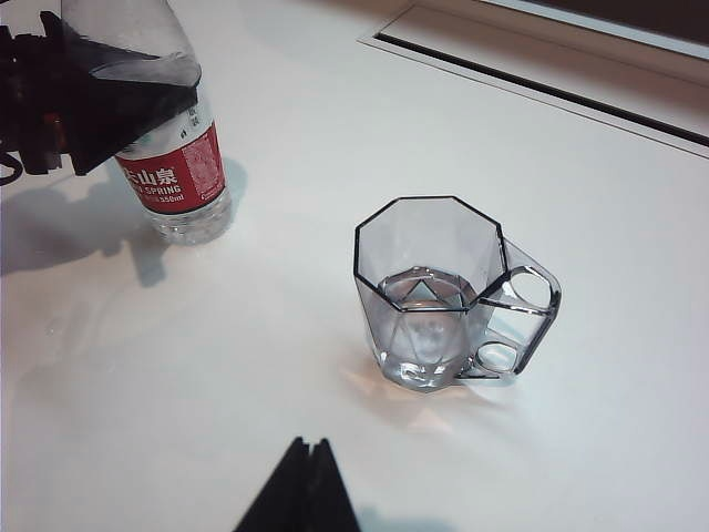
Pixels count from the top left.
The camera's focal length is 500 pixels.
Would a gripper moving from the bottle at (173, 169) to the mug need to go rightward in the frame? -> yes
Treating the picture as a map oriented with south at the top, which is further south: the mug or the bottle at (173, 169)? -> the bottle
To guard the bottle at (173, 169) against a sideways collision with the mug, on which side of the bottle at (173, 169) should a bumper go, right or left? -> right
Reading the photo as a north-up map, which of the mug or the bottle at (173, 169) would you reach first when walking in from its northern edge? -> the bottle
